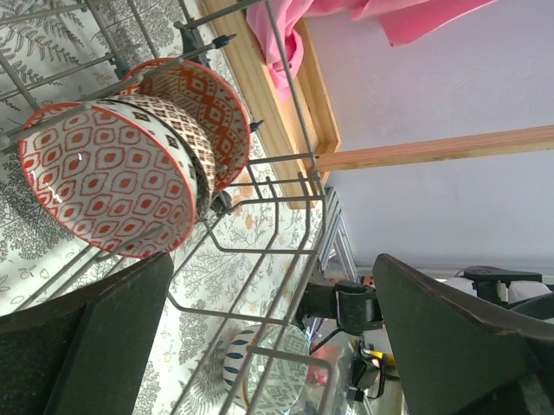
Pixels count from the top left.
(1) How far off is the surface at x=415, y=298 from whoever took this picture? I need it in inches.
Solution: Depth: 4.1 inches.
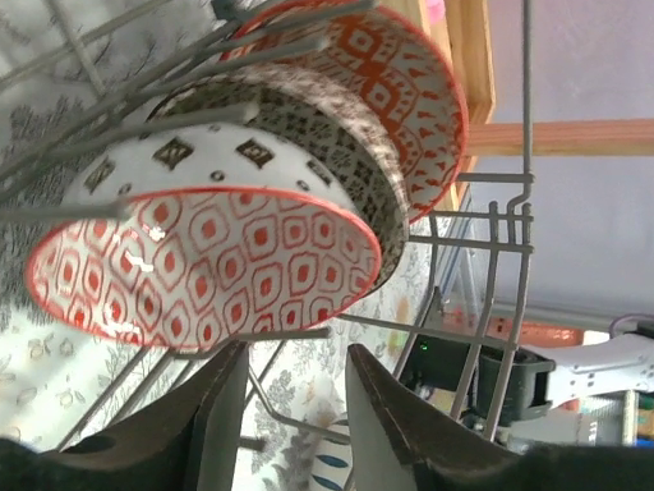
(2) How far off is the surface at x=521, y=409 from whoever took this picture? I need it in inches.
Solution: Depth: 20.8 inches.
